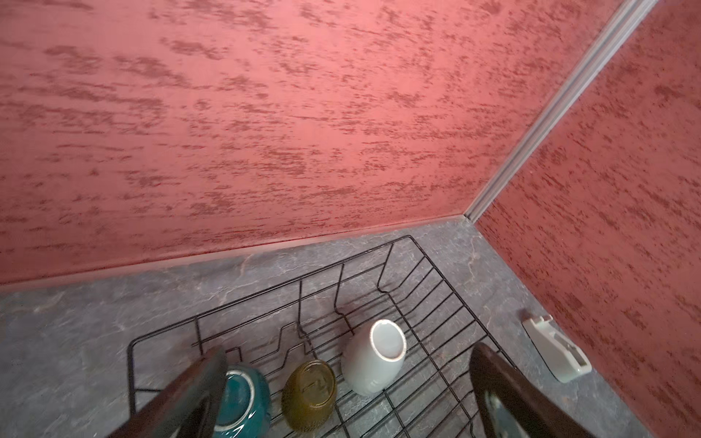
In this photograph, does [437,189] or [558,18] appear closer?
[558,18]

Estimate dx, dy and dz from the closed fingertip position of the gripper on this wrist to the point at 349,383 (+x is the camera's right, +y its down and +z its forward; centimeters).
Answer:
(0.2, 18.4, 27.4)

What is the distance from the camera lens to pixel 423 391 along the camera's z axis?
0.426 m

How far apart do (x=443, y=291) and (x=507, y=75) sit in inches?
17.56

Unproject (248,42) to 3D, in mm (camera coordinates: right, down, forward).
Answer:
(-117, -191, 287)

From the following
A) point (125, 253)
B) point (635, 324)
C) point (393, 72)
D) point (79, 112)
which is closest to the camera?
point (79, 112)

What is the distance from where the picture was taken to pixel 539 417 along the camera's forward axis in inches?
2.46

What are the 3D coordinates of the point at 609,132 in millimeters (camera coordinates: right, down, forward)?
(576, -175, 539)

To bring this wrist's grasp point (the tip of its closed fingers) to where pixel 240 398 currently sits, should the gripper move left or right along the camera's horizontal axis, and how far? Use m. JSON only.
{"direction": "left", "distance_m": 0.106}

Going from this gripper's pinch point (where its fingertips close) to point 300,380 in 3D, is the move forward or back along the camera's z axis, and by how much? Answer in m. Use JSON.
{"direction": "forward", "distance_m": 0.200}

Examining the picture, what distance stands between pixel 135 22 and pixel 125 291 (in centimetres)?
37.3

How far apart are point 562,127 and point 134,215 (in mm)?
925

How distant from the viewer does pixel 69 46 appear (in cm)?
23.7

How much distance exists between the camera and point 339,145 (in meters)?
0.442

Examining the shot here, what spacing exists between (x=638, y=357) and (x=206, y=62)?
953 millimetres

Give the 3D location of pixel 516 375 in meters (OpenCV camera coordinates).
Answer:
(0.052, 0.046, 0.076)

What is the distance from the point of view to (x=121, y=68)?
0.859 ft

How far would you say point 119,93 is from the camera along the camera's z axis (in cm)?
27.6

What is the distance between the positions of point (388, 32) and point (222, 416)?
461mm

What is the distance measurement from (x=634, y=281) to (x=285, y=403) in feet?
2.415

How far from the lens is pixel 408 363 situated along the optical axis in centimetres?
44.9

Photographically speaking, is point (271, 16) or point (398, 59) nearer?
point (271, 16)

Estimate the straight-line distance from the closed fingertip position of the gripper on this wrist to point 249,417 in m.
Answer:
0.213

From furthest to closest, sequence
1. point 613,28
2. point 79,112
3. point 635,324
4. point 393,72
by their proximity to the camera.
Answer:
1. point 635,324
2. point 613,28
3. point 393,72
4. point 79,112

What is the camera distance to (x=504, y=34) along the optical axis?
413 millimetres

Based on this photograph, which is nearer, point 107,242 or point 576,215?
point 107,242

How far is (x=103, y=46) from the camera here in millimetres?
246
